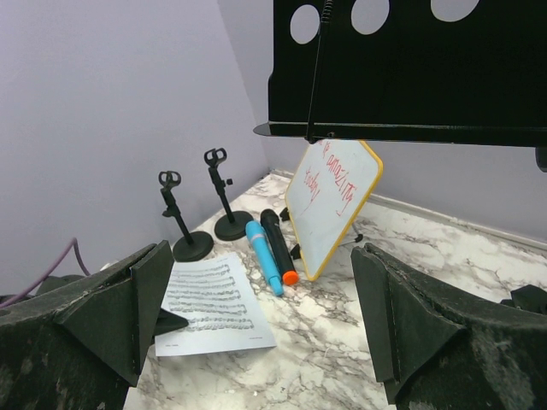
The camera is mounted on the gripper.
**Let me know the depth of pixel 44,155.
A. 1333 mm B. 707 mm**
B

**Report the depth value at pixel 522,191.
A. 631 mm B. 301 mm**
A

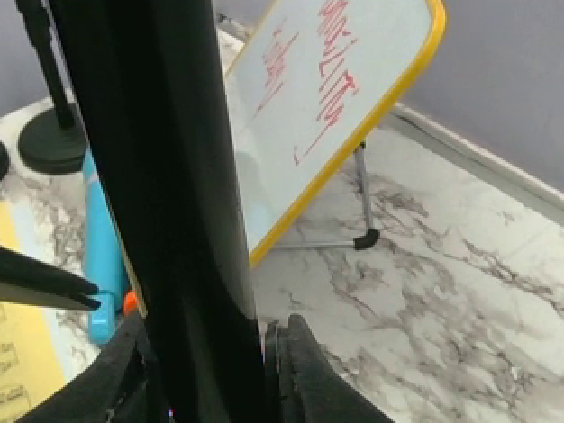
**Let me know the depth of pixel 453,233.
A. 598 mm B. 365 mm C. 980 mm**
A

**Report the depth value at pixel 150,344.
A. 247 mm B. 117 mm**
B

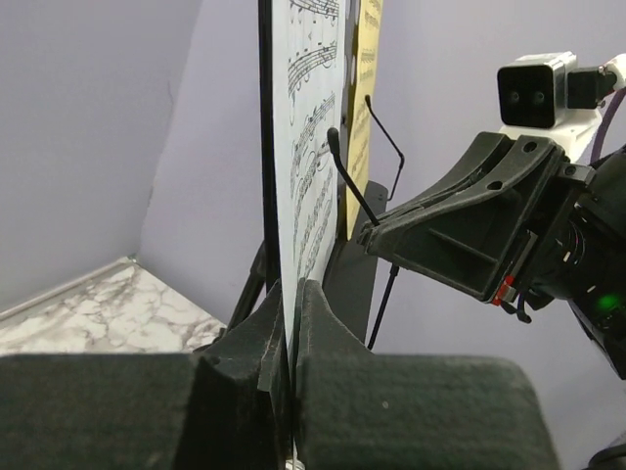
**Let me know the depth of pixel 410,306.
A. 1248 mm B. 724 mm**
B

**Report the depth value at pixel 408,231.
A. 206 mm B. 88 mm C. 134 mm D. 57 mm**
A

